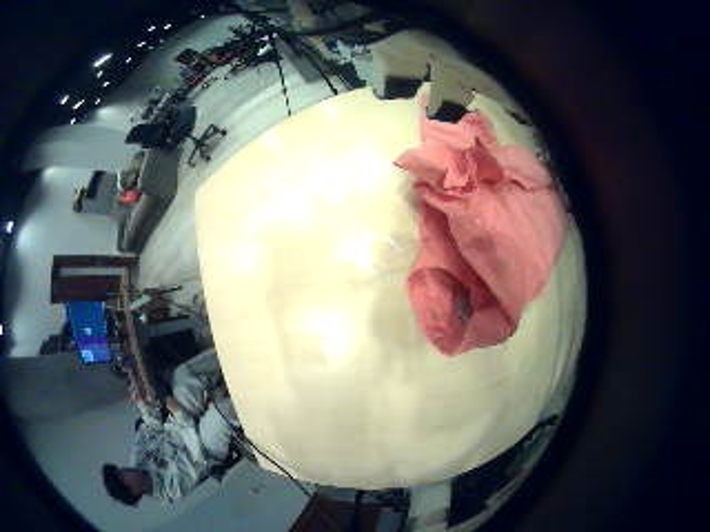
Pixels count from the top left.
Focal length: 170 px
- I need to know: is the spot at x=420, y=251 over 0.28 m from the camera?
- no
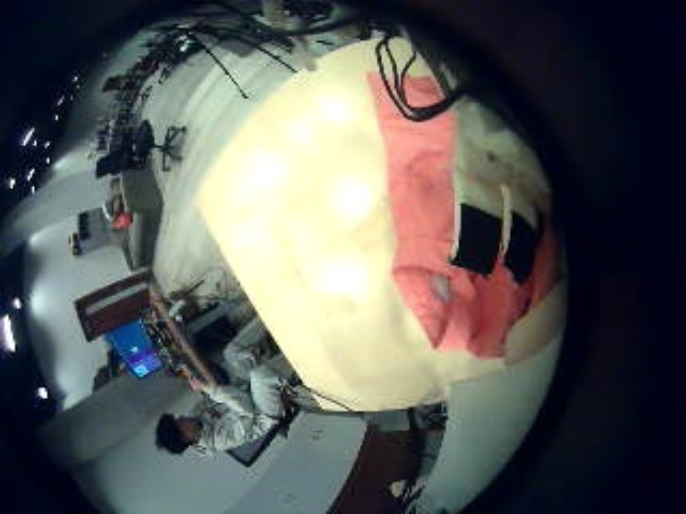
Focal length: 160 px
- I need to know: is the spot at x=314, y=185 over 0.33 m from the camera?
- no
